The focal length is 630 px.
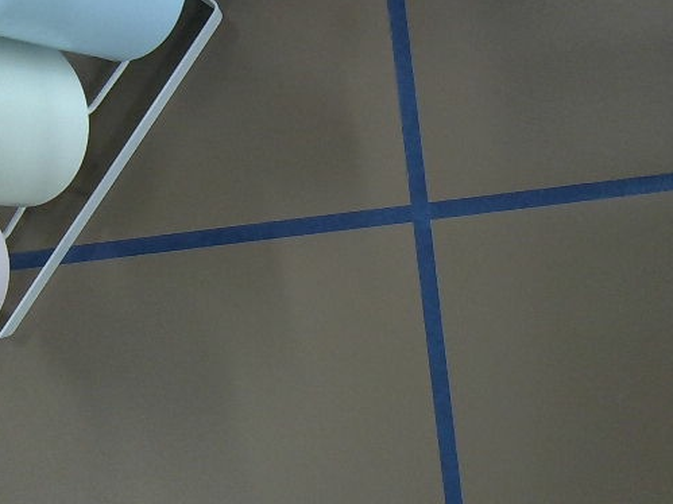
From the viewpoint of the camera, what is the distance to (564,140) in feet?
1.169

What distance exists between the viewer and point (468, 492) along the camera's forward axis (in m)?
0.358

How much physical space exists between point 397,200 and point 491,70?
0.294 feet

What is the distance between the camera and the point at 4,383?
35.7 cm

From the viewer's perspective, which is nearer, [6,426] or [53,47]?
[53,47]

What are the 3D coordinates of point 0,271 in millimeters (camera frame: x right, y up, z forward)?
(-144, -8, 265)

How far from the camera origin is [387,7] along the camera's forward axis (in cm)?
35.6

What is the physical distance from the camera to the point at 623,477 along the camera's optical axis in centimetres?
35.8

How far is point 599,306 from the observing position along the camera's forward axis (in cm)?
35.7

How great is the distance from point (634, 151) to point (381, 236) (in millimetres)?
149

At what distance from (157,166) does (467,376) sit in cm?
21.3

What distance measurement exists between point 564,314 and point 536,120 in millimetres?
110

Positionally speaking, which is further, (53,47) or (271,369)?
(271,369)

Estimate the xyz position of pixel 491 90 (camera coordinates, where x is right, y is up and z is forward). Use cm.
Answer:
(8.7, 9.0, 35.6)

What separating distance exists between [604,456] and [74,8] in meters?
0.347

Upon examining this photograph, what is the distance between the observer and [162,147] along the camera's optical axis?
35.6cm

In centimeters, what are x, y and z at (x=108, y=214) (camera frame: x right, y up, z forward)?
(-13.1, 2.1, 35.6)

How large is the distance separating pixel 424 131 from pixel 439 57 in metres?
0.042

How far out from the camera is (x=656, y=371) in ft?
1.172

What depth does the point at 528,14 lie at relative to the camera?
35.6cm
